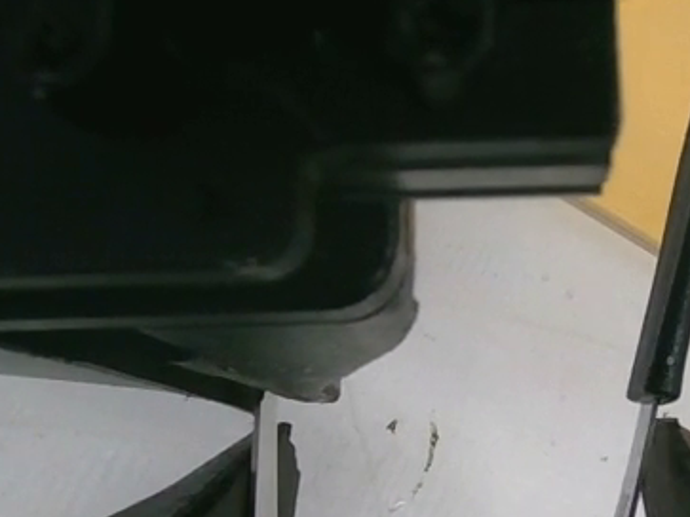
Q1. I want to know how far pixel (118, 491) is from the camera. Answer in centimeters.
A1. ~27.4 cm.

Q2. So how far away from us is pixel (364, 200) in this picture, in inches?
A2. ~2.3 in.

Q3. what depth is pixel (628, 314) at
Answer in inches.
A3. ~12.8 in.

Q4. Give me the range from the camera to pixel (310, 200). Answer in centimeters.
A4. ~5.2 cm.

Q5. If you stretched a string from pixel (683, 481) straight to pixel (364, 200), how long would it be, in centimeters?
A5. ~8.0 cm.

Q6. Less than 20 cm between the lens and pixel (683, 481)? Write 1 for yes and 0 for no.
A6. 1

